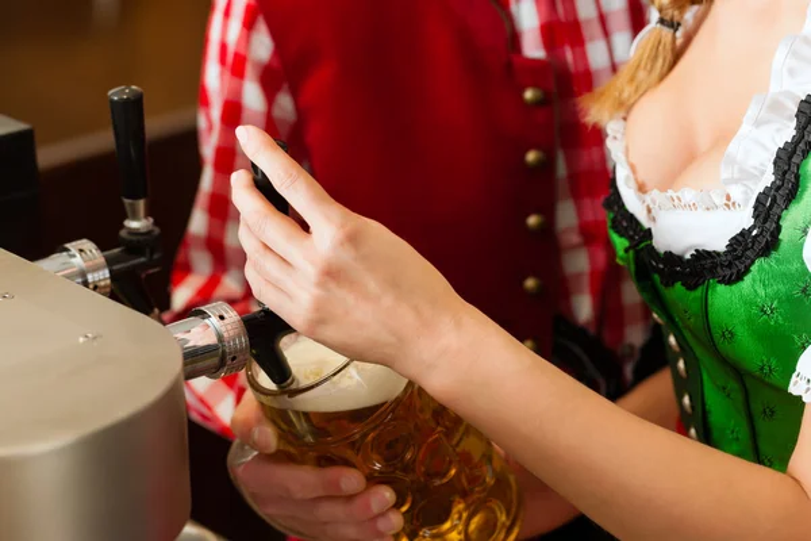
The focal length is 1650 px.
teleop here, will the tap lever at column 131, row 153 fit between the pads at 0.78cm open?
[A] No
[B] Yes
A
